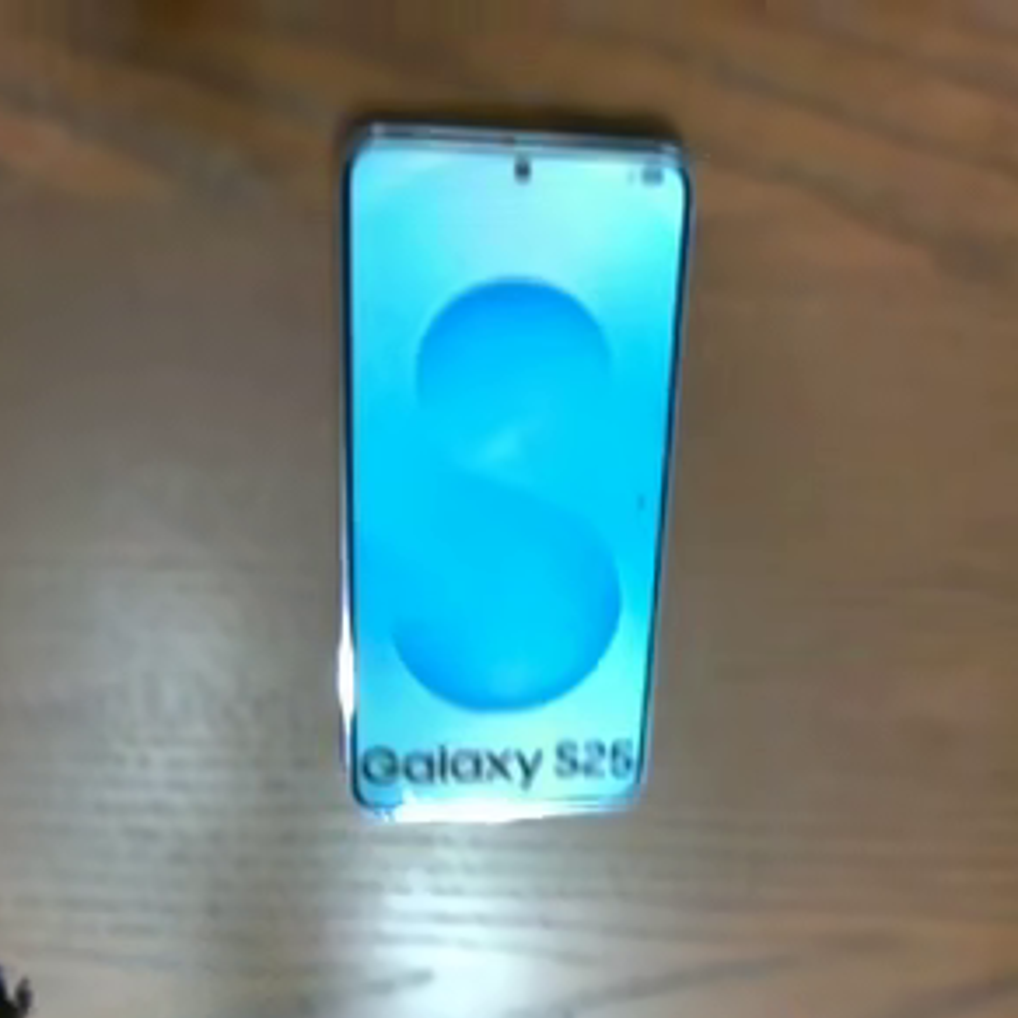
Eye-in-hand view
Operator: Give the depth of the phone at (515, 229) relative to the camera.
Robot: The depth is 0.222 m.
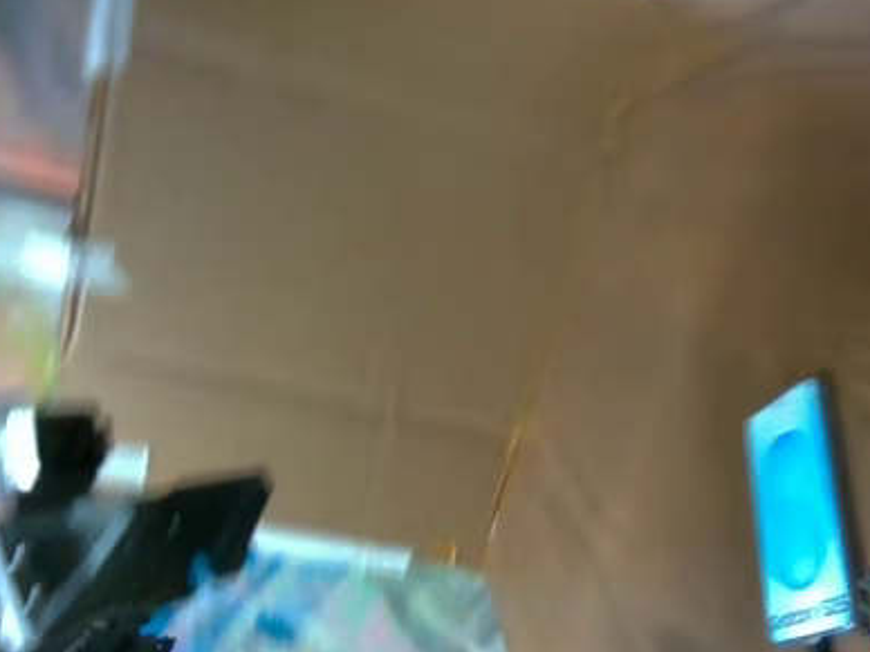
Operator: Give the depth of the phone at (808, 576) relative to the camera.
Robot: The depth is 0.388 m.
